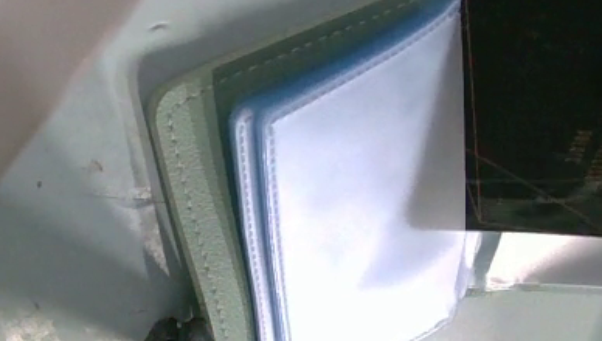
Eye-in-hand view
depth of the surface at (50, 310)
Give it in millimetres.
Around 122mm

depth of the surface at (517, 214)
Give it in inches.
Around 6.7in

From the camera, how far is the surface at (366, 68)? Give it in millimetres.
Around 129mm

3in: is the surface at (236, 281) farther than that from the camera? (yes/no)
Yes

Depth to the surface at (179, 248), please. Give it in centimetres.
Around 13.4cm

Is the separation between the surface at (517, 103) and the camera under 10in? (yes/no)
Yes

